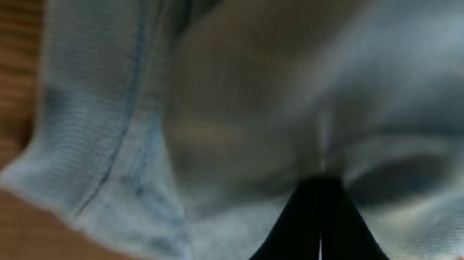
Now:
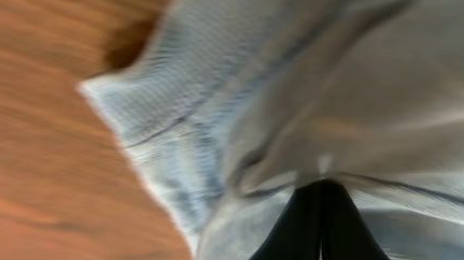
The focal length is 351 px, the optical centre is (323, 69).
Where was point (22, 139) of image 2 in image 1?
out of view
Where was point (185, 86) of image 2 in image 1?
moved
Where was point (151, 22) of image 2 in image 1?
moved
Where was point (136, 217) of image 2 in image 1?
out of view
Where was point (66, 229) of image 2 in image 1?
out of view
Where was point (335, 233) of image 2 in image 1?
on the gripper
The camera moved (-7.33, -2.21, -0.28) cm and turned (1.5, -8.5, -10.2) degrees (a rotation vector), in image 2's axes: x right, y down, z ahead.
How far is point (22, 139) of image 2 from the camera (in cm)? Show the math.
Same point in image 1: out of view, so can't triangulate
Depth ≈ 10.8 cm
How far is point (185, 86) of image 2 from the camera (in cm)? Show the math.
Same point in image 1: it moved, so can't triangulate
Depth ≈ 8.3 cm
